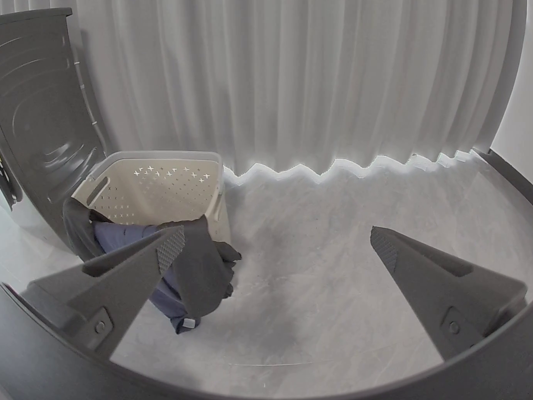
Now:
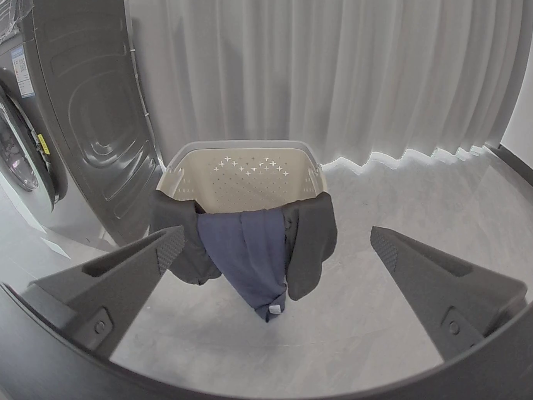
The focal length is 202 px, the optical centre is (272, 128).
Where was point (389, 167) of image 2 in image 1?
[355, 175]
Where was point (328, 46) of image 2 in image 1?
[270, 46]
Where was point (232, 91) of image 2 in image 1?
[177, 97]
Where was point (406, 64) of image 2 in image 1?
[368, 61]
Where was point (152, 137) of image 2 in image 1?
[102, 143]
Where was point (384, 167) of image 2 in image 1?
[349, 175]
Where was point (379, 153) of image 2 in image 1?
[344, 160]
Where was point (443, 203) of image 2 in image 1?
[411, 220]
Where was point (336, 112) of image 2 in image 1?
[285, 118]
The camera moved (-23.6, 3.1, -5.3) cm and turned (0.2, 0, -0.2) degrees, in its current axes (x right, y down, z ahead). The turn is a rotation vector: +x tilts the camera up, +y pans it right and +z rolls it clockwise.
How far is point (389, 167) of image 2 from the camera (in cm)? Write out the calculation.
Match in image 1: (355, 175)
Lens distortion: too large to triangulate
Depth by eye ≈ 101.0 cm
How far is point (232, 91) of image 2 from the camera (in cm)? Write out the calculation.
Match in image 1: (177, 97)
Lens distortion: too large to triangulate
Depth by eye ≈ 88.6 cm
